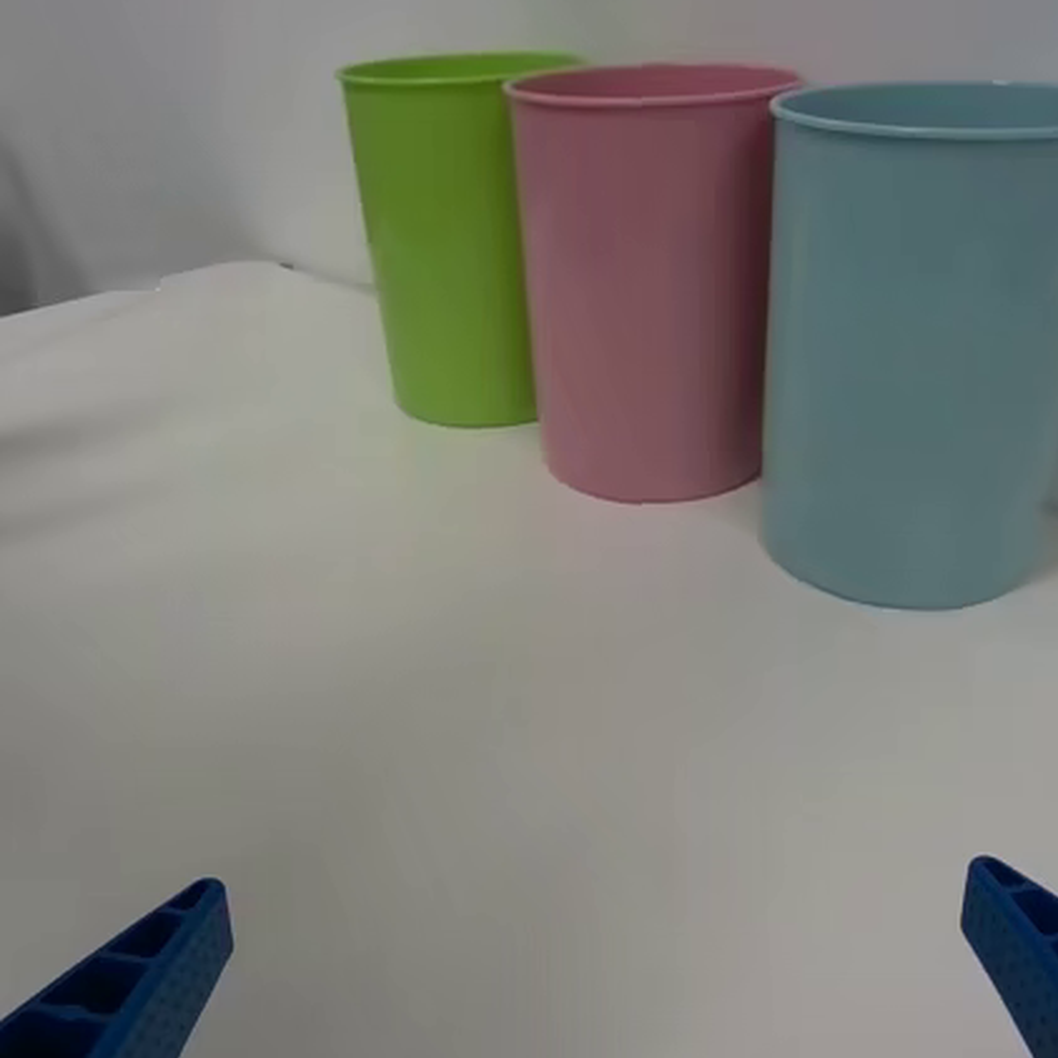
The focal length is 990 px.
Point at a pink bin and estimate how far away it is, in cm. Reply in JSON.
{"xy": [648, 289], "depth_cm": 52.2}
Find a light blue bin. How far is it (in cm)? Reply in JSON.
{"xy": [938, 359], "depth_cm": 42.2}
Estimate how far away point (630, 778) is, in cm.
40.1
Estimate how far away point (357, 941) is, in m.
0.339
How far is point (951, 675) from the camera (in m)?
0.450
